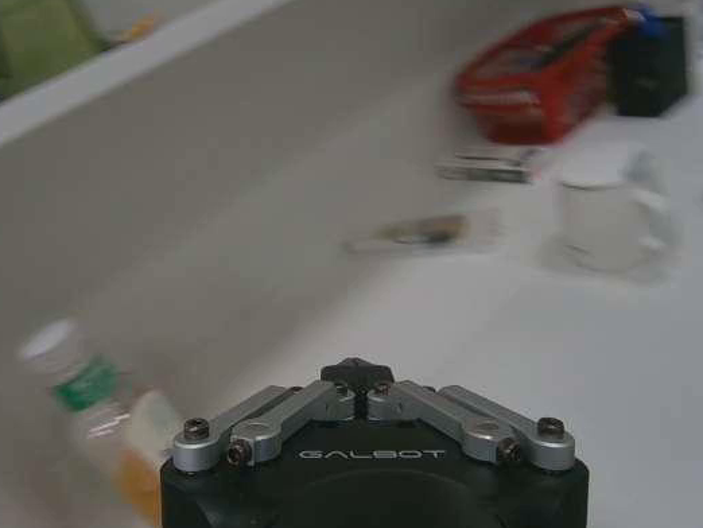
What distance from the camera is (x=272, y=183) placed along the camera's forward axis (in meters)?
0.635

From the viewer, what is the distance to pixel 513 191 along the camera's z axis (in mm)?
690

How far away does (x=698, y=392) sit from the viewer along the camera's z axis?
1.229ft

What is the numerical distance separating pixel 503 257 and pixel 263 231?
11.04 inches

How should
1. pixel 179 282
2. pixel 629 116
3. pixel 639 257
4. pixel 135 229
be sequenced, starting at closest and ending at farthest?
pixel 639 257
pixel 135 229
pixel 179 282
pixel 629 116

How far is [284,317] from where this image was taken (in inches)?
25.16

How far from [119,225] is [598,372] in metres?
0.473

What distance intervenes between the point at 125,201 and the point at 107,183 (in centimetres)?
2.6

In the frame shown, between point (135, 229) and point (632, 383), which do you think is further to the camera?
point (135, 229)

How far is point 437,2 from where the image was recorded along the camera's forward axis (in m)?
0.709

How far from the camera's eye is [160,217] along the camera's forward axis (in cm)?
57.1

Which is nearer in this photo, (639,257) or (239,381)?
(639,257)

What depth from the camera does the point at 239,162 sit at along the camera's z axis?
1.984ft

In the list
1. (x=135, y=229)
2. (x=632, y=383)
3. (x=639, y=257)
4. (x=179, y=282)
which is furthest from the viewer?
(x=179, y=282)

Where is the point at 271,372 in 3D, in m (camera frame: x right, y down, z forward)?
(-0.088, 0.117, 0.574)

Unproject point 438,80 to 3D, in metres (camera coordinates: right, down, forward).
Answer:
(0.123, -0.262, 0.751)

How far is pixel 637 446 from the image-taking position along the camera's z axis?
14.03 inches

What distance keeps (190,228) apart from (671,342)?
1.555 ft

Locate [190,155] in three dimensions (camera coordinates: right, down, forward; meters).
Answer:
(-0.177, -0.120, 0.572)

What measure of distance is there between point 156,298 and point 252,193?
164mm

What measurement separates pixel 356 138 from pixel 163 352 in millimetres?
357

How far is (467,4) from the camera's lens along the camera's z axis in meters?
0.745
